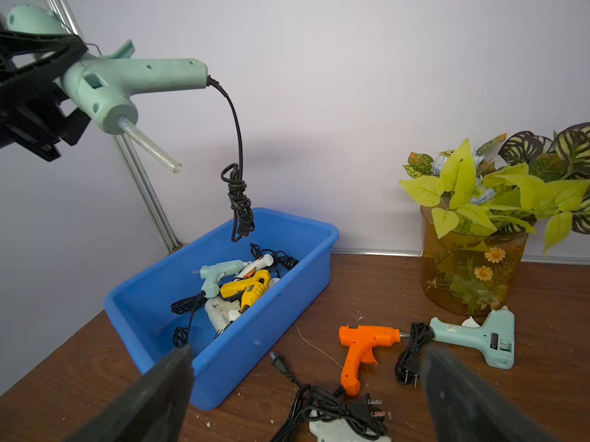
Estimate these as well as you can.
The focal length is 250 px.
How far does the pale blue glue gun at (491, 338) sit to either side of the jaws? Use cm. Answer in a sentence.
Lining my fingers up with the pale blue glue gun at (491, 338) takes a sideways move of 29.0 centimeters right.
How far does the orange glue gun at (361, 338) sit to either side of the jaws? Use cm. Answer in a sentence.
Lining my fingers up with the orange glue gun at (361, 338) takes a sideways move of 10.1 centimeters right.
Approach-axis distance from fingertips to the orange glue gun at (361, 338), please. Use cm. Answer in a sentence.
Along where the gripper points, the separation between its tips and the orange glue gun at (361, 338) is 23.7 centimeters.
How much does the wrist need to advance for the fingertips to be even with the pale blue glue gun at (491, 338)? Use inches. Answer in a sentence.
Looking down the gripper's axis, the fingertips are behind the pale blue glue gun at (491, 338) by 8.2 inches.
